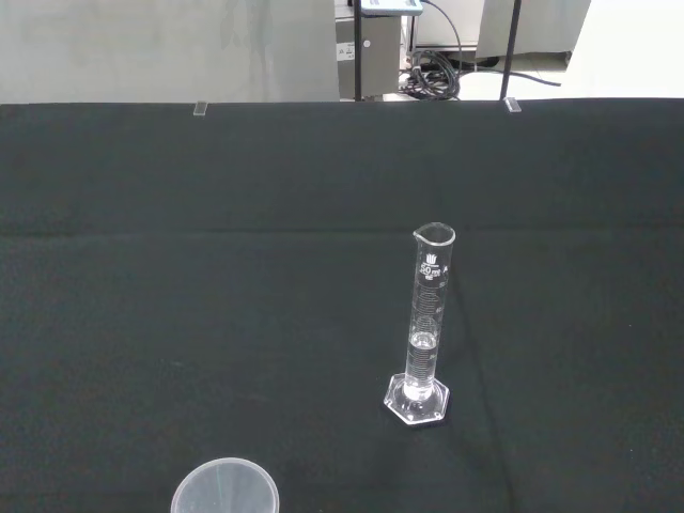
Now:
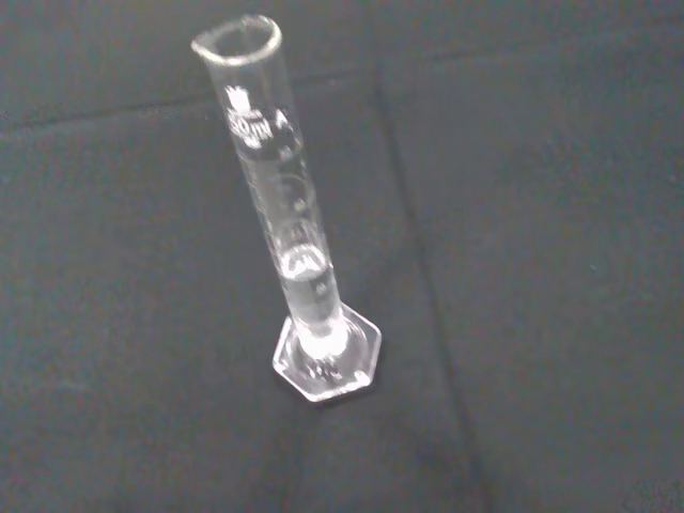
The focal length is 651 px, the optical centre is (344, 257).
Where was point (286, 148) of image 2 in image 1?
[443, 282]
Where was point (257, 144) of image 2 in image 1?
[430, 278]
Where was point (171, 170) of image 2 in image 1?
[308, 271]
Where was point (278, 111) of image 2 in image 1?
[445, 266]
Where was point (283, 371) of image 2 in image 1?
[389, 405]
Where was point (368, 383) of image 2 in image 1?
[441, 419]
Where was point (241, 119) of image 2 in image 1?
[428, 267]
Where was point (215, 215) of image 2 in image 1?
[339, 305]
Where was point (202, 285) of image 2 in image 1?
[334, 348]
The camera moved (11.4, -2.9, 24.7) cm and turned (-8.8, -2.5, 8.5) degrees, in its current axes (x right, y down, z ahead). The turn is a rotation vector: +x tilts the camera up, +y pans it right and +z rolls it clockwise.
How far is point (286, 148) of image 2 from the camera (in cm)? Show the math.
In image 1: (443, 282)
Lens distortion: small
With the camera's turn undone = (443, 282) rotated by (8.8, 2.5, -8.5) degrees = (468, 164)
Disparity in x = 468 − 286 = 182 px
Pixels from centre = 468 − 344 = 124 px
Depth = (focal length × move right − pixels from centre × move ahead) / disparity = (651 × 11.4 − 124 × 24.7) / 182 = (7421.4 − 3062.8) / 182 = 4358.6 / 182 = 23.9 cm
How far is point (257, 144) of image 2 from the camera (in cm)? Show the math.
In image 1: (430, 278)
Lens distortion: small
With the camera's turn undone = (430, 278) rotated by (8.8, 2.5, -8.5) degrees = (455, 162)
Disparity in x = 455 − 257 = 198 px
Pixels from centre = 455 − 344 = 111 px
Depth = (focal length × move right − pixels from centre × move ahead) / disparity = (651 × 11.4 − 111 × 24.7) / 198 = (7421.4 − 2741.7) / 198 = 4679.7 / 198 = 23.6 cm
